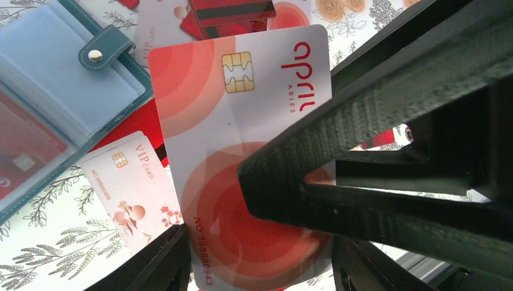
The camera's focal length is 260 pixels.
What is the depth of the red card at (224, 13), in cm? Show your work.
Actual size ≈ 8.6 cm
Edges: (195, 13), (275, 13)
Size in pixels = 275 - 195 = 80 px
Depth = focal length * actual size / size in pixels = 260 * 8.6 / 80 = 27.9 cm
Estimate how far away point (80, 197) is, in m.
0.207
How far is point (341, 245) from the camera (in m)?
0.084
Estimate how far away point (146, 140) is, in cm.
22.7
